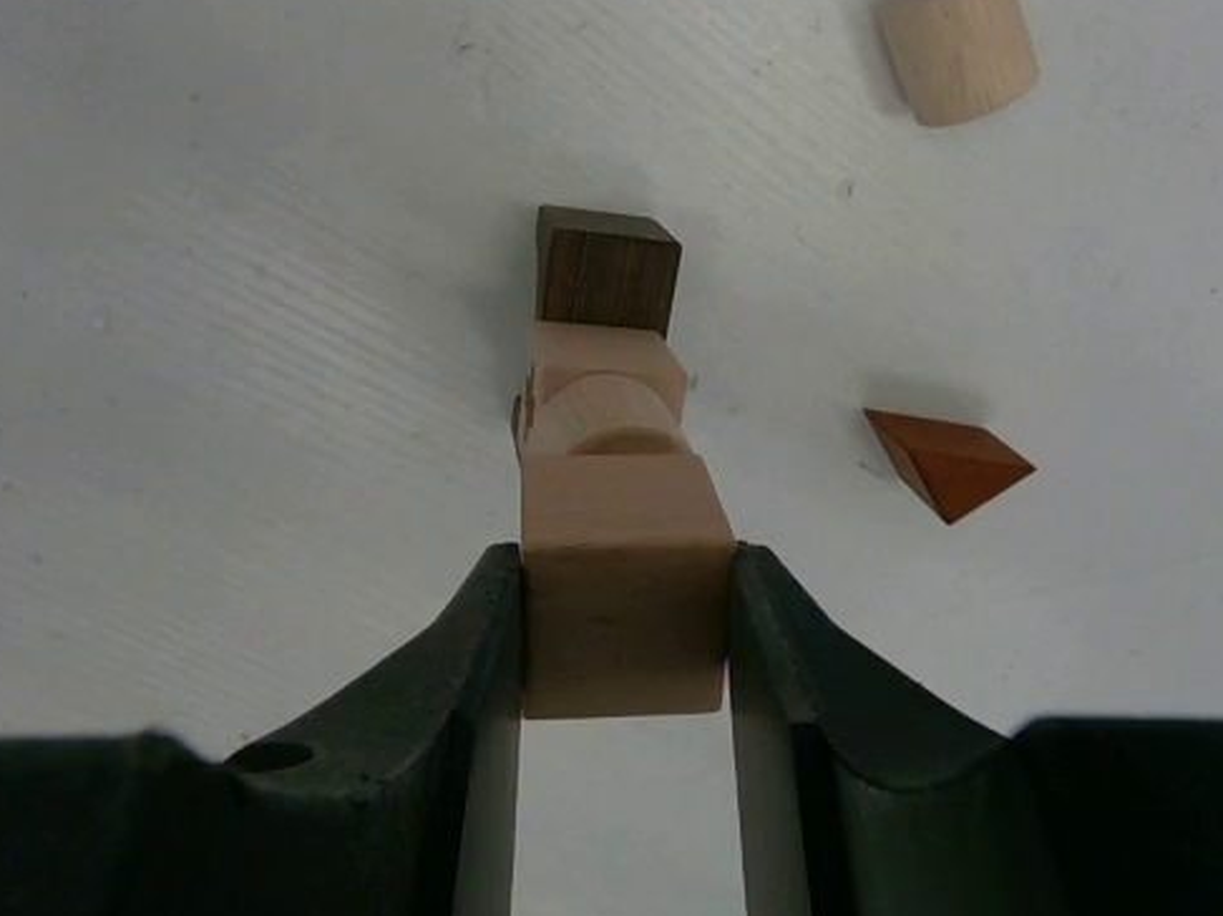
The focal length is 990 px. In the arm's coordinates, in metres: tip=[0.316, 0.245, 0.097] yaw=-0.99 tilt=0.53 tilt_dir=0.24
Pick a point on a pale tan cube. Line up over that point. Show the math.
Pale tan cube: at (627, 622)
Going straight down, the gripper lands at: (637, 542)
Gap right in the image ≈ -0.005 m
Gap up in the image ≈ 0.000 m
Image right, in the arm's axes = (cos(yaw), sin(yaw)) = (cos(-0.99), sin(-0.99)) = (0.549, -0.836)
Image up, in the arm's axes = (-sin(yaw), cos(yaw)) = (0.836, 0.549)
Move = gap right × image right + gap up × image up = -0.005 × (0.549, -0.836) + 0.000 × (0.836, 0.549) = (-0.003, 0.004) m
Target = tip + move = (0.316, 0.245) + (-0.003, 0.004) = (0.313, 0.249) m
Distance to move = √((-0.003)² + 0.004²) = 0.005 m
Lined up before moving (within 0.02 m)? 0.005 < 0.02, so yes
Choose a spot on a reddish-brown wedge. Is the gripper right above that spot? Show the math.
Reddish-brown wedge: at (947, 464)
Going straight down, the gripper lands at: (637, 542)
Gap right in the image ≈ 0.096 m
Gap up in the image ≈ -0.032 m (measured in the arm's xy plane; from this camera angle, the point appears above the landing spot)
Image right, in the arm's axes = (cos(yaw), sin(yaw)) = (cos(-0.99), sin(-0.99)) = (0.549, -0.836)
Image up, in the arm's axes = (-sin(yaw), cos(yaw)) = (0.836, 0.549)
Move = gap right × image right + gap up × image up = 0.096 × (0.549, -0.836) + (-0.032) × (0.836, 0.549) = (0.026, -0.098) m
Target = tip + move = (0.316, 0.245) + (0.026, -0.098) = (0.342, 0.147) m
Distance to move = √(0.026² + (-0.098)²) = 0.101 m
Lined up (within 0.02 m)? 0.101 ≥ 0.02, so no
